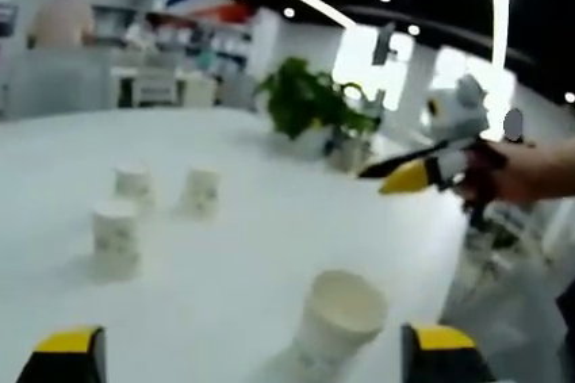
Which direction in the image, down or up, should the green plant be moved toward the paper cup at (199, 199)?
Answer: Down.
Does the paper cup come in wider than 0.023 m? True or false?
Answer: True.
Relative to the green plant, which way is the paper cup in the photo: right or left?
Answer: Left.
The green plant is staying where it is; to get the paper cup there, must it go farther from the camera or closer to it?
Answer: Farther.
